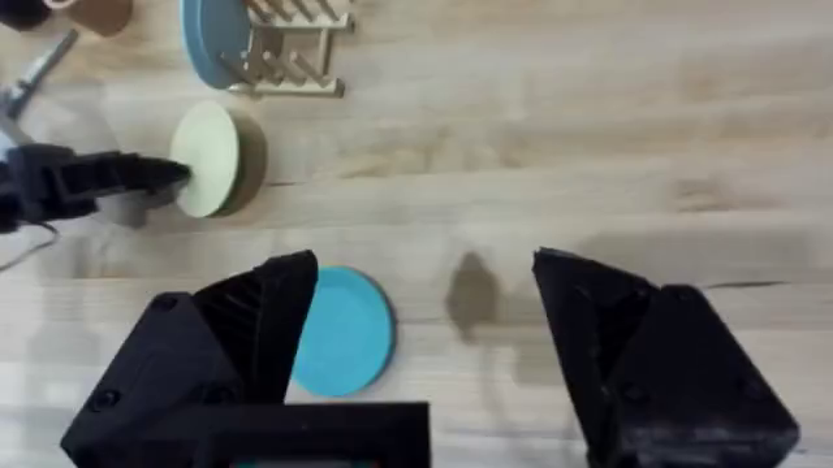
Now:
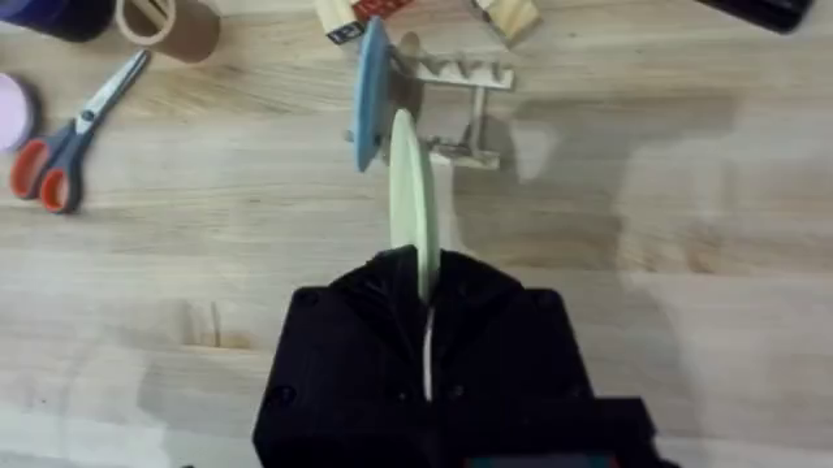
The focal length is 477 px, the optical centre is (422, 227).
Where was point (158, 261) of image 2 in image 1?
hidden
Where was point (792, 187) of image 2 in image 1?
[581, 87]
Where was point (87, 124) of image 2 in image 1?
[20, 91]
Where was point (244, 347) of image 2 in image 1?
[124, 276]
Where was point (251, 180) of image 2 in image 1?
[144, 125]
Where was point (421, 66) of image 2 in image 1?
[277, 17]
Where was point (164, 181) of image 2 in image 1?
[76, 133]
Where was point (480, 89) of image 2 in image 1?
[324, 30]
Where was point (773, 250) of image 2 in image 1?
[571, 142]
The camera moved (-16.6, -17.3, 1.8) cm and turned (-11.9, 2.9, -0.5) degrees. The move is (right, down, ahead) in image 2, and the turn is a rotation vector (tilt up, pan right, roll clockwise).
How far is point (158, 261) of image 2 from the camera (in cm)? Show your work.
Same point in image 1: hidden, so can't triangulate
Depth by eye ≈ 48.0 cm
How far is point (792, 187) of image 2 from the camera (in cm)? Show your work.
Same point in image 1: (581, 87)
Lens distortion: small
Corrected for the turn = (581, 87) rotated by (11.9, -2.9, 0.5) degrees = (569, -24)
Disparity in x = 569 − 792 = -223 px
Pixels from centre = 569 − 422 = 147 px
Depth = (focal length × move right − pixels from centre × move ahead) / disparity = (477 × (-16.6) − 147 × 1.8) / (-223) = (-7918.2 − 264.6) / (-223) = -8182.8 / (-223) = 36.7 cm
